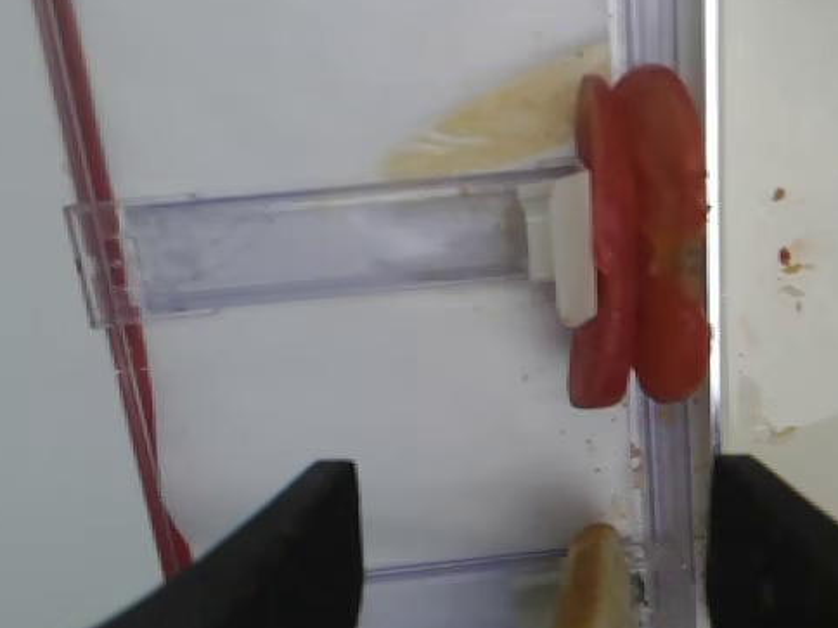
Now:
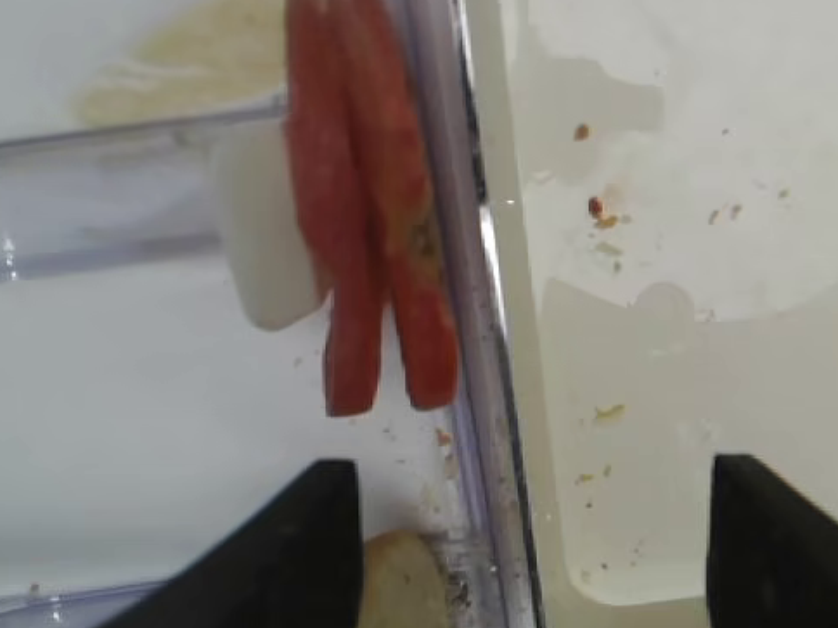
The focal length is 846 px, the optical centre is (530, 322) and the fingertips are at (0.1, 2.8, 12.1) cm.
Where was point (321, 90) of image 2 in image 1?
[620, 147]
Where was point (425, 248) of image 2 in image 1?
[693, 267]
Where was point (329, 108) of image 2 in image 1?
[625, 160]
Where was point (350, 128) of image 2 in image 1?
[635, 177]
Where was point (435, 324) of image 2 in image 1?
[698, 325]
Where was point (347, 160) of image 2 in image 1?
[632, 200]
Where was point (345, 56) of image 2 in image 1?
[637, 123]
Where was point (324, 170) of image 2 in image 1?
[616, 206]
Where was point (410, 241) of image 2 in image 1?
[681, 261]
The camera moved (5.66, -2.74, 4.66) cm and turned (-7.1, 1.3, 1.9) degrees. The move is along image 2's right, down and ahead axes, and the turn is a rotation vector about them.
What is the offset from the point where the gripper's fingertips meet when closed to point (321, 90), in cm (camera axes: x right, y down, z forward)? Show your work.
In image 1: (620, 147)
Lens distortion: small
With the camera's turn undone = (620, 147) rotated by (7.1, -1.3, -1.9) degrees = (596, 32)
Parallax in x = 596 − 321 = 275 px
Pixels from centre = 596 − 530 = 66 px
Depth = (focal length × move right − pixels from centre × move ahead) / parallax = (846 × 5.66 − 66 × 4.66) / 275 = (4788.36 − 307.56) / 275 = 4480.8 / 275 = 16.3 cm
Right of the camera = (x − centre x) × depth / focal length = (321 − 530) × 16.3 / 846 = -4.0 cm
Down from the camera = (y − centre y) × depth / focal length = (90 − 322) × 16.3 / 846 = -4.5 cm
Offset = (right, down, depth) − fingertips = (-4.0, -4.5, 16.3) − (0.1, 2.8, 12.1) = (-4.1, -7.3, 4.2) cm
Between the fingers? no
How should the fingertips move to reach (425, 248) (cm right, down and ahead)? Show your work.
In image 1: (693, 267)
Lens distortion: small
With the camera's turn undone = (693, 267) rotated by (7.1, -1.3, -1.9) degrees = (672, 156)
Parallax in x = 672 − 425 = 247 px
Pixels from centre = 672 − 530 = 142 px
Depth = (focal length × move right − pixels from centre × move ahead) / parallax = (846 × 5.66 − 142 × 4.66) / 247 = (4788.36 − 661.72) / 247 = 4126.64 / 247 = 16.7 cm
Right of the camera = (x − centre x) × depth / focal length = (425 − 530) × 16.7 / 846 = -2.1 cm
Down from the camera = (y − centre y) × depth / focal length = (248 − 322) × 16.7 / 846 = -1.5 cm
Offset = (right, down, depth) − fingertips = (-2.1, -1.5, 16.7) − (0.1, 2.8, 12.1) = (-2.2, -4.3, 4.6) cm
Between the fingers? no
